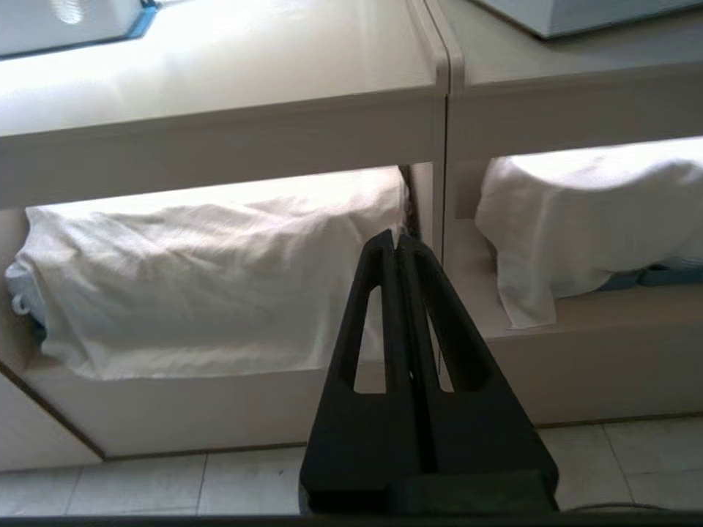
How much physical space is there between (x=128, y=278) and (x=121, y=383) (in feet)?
0.682

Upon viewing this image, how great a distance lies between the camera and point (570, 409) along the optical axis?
106.7 centimetres

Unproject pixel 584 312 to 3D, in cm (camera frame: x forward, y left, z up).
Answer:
(88.7, -43.2, -9.1)

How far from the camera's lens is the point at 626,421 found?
1.151 m

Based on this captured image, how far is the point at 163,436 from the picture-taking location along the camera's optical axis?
1.096m

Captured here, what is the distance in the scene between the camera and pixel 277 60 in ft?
2.070

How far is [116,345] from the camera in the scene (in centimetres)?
94.4

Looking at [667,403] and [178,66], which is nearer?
[178,66]

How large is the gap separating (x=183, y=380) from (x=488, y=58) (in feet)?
2.487

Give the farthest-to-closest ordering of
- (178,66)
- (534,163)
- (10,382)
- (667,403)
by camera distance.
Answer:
(667,403)
(10,382)
(534,163)
(178,66)

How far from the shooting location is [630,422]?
3.765 ft

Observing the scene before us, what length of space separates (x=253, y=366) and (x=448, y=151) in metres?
0.541

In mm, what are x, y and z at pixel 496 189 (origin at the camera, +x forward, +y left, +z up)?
(871, -263, 133)

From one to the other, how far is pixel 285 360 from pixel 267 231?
24.1 centimetres

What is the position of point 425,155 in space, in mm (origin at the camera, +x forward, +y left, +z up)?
(601, -91, 134)

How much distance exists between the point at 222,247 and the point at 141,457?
26.64 inches

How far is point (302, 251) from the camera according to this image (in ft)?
2.748

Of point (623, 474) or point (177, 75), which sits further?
point (623, 474)

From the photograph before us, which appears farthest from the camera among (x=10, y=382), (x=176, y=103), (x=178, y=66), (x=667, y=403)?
(x=667, y=403)

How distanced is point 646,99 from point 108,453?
1.293m

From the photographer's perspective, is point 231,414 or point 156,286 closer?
point 156,286

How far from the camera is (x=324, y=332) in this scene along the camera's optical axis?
87.1 centimetres

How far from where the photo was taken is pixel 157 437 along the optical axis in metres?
1.095
